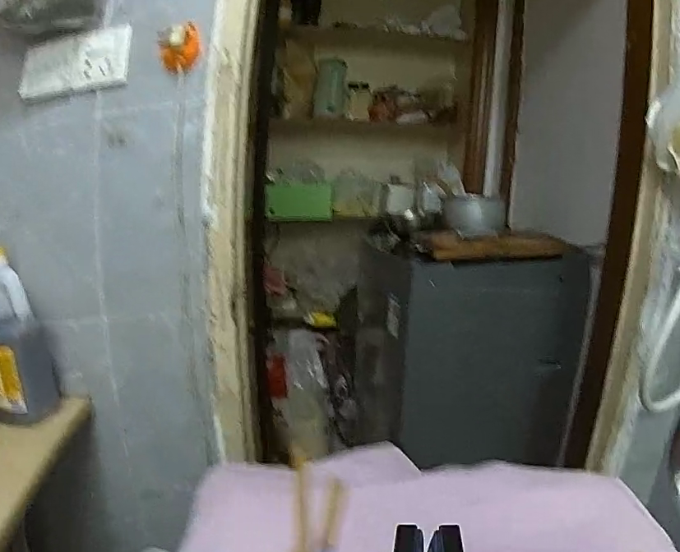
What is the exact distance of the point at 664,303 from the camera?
0.771m

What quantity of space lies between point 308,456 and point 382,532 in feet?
4.530

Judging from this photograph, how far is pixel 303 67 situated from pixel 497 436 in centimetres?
153.9

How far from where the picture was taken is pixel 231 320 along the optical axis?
2.445 feet

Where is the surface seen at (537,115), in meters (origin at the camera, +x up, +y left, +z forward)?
(0.585, -0.636, 1.591)

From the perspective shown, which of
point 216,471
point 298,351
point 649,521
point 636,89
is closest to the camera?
point 649,521

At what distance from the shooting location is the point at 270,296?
79.12 inches

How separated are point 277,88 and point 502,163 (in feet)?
2.963

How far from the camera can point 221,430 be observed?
0.770 metres

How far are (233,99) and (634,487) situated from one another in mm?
1038

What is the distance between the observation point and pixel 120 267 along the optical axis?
2.284 ft

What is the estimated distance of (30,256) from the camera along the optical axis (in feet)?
2.204

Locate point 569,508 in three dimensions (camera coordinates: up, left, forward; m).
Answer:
(-0.237, -0.239, 0.448)

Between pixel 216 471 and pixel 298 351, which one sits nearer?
pixel 216 471

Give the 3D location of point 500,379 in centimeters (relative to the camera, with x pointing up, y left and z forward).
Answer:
(-25.3, -39.8, 119.5)

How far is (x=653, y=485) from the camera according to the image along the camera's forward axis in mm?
848

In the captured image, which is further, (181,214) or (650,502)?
(650,502)

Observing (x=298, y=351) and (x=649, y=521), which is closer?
(x=649, y=521)

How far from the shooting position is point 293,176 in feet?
6.488

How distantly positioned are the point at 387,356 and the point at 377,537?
2.911ft

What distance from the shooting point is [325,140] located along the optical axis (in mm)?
2026

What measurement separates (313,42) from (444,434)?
1594mm

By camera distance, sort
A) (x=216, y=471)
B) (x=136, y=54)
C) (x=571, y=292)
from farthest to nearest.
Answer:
(x=571, y=292), (x=136, y=54), (x=216, y=471)
